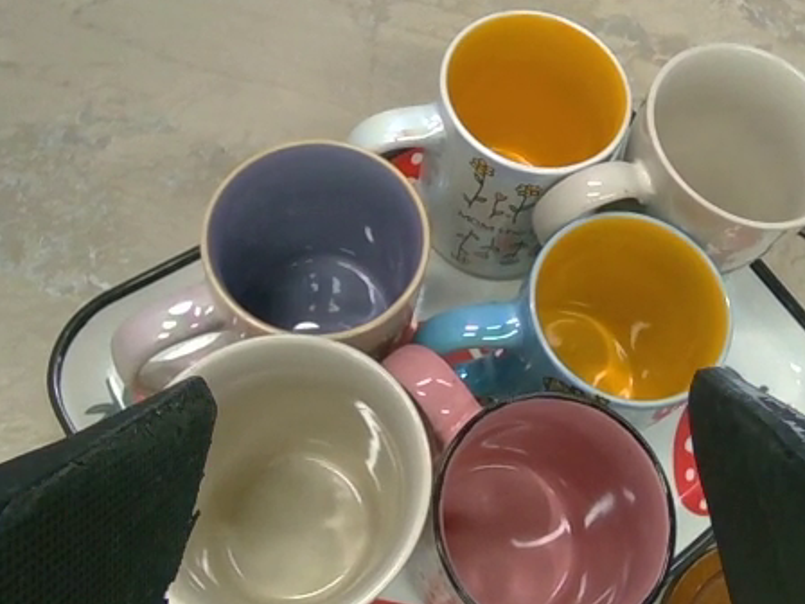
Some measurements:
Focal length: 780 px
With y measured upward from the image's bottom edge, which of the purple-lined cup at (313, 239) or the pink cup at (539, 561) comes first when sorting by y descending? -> the purple-lined cup
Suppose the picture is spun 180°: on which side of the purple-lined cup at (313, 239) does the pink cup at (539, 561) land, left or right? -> left
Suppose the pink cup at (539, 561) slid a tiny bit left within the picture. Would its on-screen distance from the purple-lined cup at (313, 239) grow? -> no
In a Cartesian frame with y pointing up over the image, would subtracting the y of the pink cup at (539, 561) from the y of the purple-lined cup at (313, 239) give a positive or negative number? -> positive
